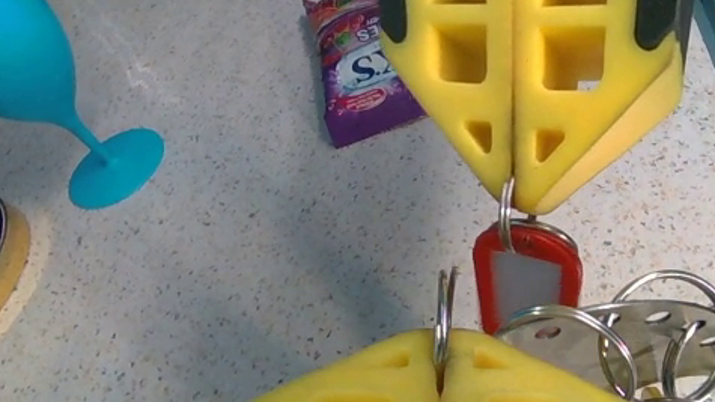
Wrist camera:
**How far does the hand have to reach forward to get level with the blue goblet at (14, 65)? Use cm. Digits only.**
23.9

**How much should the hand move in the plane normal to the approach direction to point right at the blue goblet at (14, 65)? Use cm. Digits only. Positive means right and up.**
[-24.0, -3.2]

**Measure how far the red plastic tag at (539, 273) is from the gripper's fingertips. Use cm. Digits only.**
2.9

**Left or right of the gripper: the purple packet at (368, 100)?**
left

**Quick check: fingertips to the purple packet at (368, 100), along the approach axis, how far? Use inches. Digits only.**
11.3

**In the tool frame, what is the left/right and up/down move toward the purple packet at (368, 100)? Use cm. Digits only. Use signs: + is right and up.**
[-4.9, -7.1]

